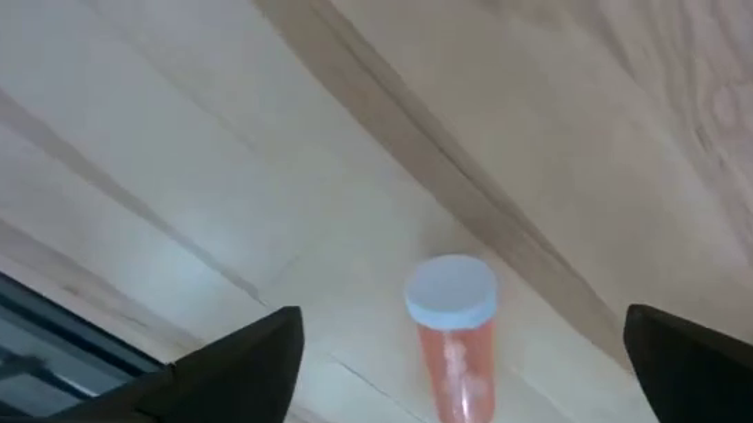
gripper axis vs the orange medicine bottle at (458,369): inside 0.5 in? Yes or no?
No.
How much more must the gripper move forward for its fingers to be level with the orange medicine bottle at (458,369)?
1.9 cm.
